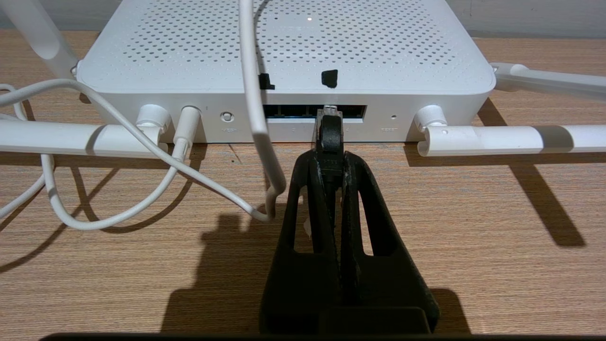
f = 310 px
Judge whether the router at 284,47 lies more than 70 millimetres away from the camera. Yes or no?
Yes
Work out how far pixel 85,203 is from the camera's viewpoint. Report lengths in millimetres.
About 139 millimetres
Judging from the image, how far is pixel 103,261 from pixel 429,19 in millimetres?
About 206 millimetres
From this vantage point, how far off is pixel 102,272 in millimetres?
About 121 millimetres
